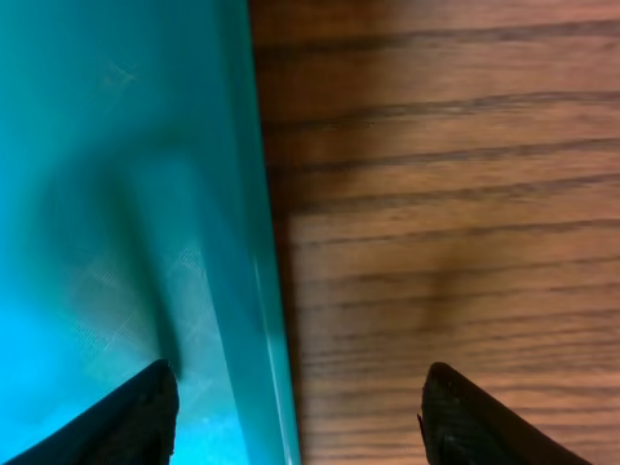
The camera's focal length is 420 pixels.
- viewer distance to the teal tray at pixel (257, 260) (cm): 9
- the spot at (536, 87) camera range (cm): 8
- straight-line distance the spot at (536, 87) to the teal tray at pixel (257, 260) (cm): 6
- the spot at (269, 359) camera range (cm): 10
- estimated 3D distance, the spot at (269, 359) to the spot at (4, 430) (cm): 7
- the spot at (4, 430) depth estimate (cm): 11
- the spot at (521, 336) distance to camera (cm): 11
